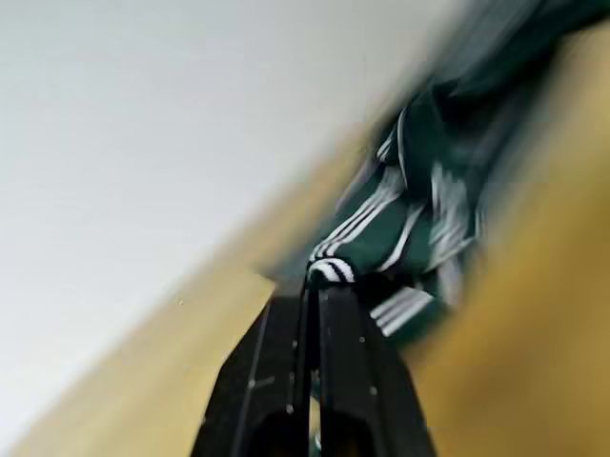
Input: Guess how far point [571, 355] is from the lens.
Output: Close to 14 centimeters.
Input: Quick one: depth of point [273, 327]?
Output: Roughly 7 centimeters.
Input: Report the depth value at point [509, 249].
Output: Looks like 19 centimeters.
Input: Is point [440, 387] more remote from the camera than point [467, 253]?
Output: No
Input: Distance of point [439, 350] from the lens?
Output: Around 18 centimeters.
Input: Depth reading at point [490, 240]?
Output: Approximately 20 centimeters.
Input: Work out how far point [509, 249] is from point [439, 350].
Output: Straight line: 8 centimeters.
